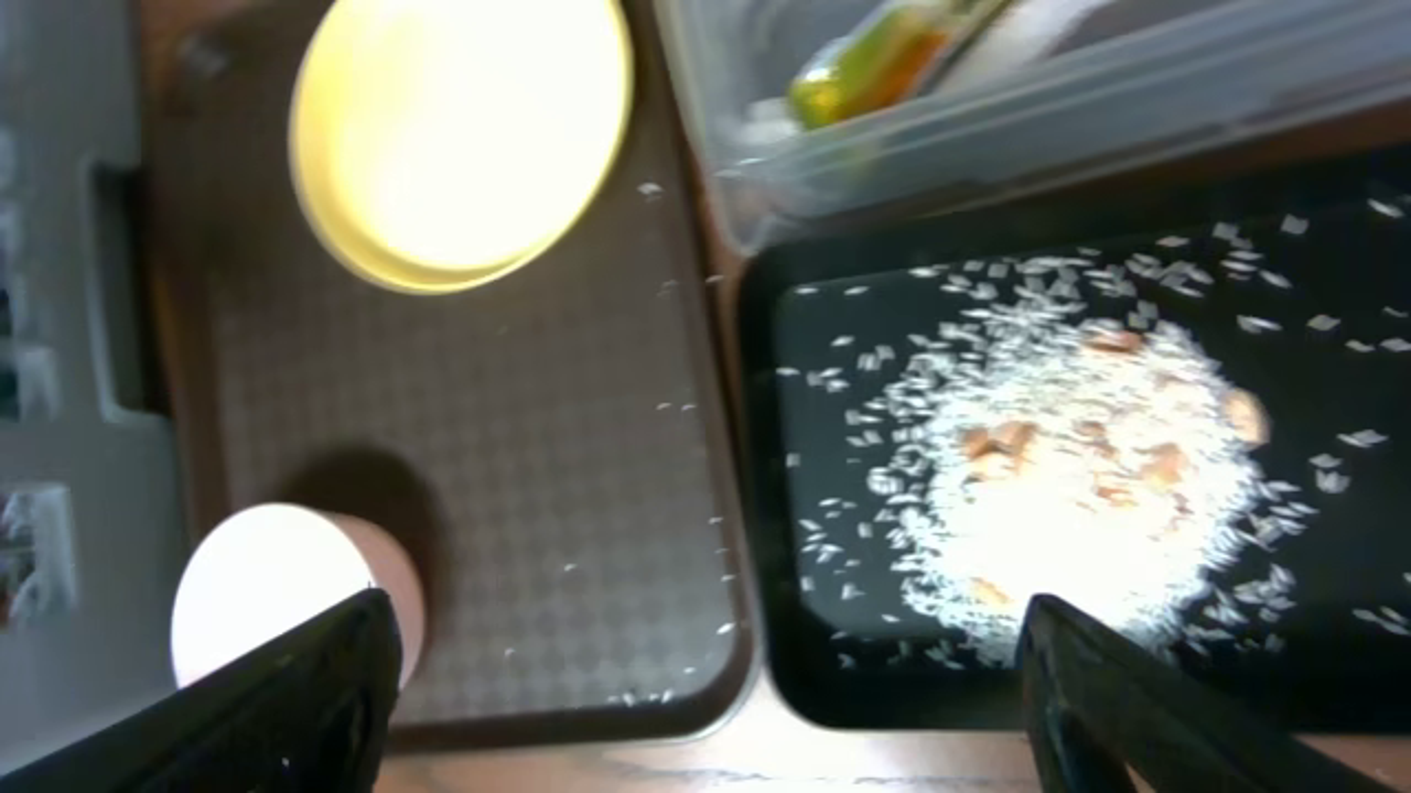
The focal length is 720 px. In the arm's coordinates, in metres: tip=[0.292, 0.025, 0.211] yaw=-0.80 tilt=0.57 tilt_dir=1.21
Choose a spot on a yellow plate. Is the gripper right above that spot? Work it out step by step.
Yellow plate: pixel (464, 95)
Where the gripper would land: (836, 518)
Error right in the picture ≈ -0.185 m
Error up in the picture ≈ 0.209 m
Picture right, in the arm's axes = (cos(yaw), sin(yaw)) = (cos(-0.80), sin(-0.80)) = (0.697, -0.717)
Picture up, in the arm's axes = (-sin(yaw), cos(yaw)) = (0.717, 0.697)
Move = error right × picture right + error up × picture up = -0.185 × (0.697, -0.717) + 0.209 × (0.717, 0.697) = (0.021, 0.278) m
Target = tip + move = (0.292, 0.025) + (0.021, 0.278) = (0.313, 0.303) m
Length of the move = √(0.021² + 0.278²) = 0.279 m
Lined up (within 0.02 m)? 0.279 ≥ 0.02, so no
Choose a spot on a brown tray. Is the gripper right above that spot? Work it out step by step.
Brown tray: pixel (492, 417)
Where the gripper would land: (836, 518)
Error right in the picture ≈ -0.166 m
Error up in the picture ≈ 0.044 m
Picture right, in the arm's axes = (cos(yaw), sin(yaw)) = (cos(-0.80), sin(-0.80)) = (0.697, -0.717)
Picture up, in the arm's axes = (-sin(yaw), cos(yaw)) = (0.717, 0.697)
Move = error right × picture right + error up × picture up = -0.166 × (0.697, -0.717) + 0.044 × (0.717, 0.697) = (-0.084, 0.150) m
Target = tip + move = (0.292, 0.025) + (-0.084, 0.150) = (0.208, 0.175) m
Length of the move = √((-0.084)² + 0.150²) = 0.172 m
Lined up (within 0.02 m)? 0.172 ≥ 0.02, so no
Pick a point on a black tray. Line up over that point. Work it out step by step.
Black tray: pixel (1330, 686)
Where the gripper would land: (836, 518)
Error right in the picture ≈ 0.175 m
Error up in the picture ≈ -0.055 m
Picture right, in the arm's axes = (cos(yaw), sin(yaw)) = (cos(-0.80), sin(-0.80)) = (0.697, -0.717)
Picture up, in the arm's axes = (-sin(yaw), cos(yaw)) = (0.717, 0.697)
Move = error right × picture right + error up × picture up = 0.175 × (0.697, -0.717) + (-0.055) × (0.717, 0.697) = (0.083, -0.164) m
Target = tip + move = (0.292, 0.025) + (0.083, -0.164) = (0.375, -0.139) m
Length of the move = √(0.083² + (-0.164)²) = 0.184 m
Already lined up (within 0.02 m)? 0.184 ≥ 0.02, so no
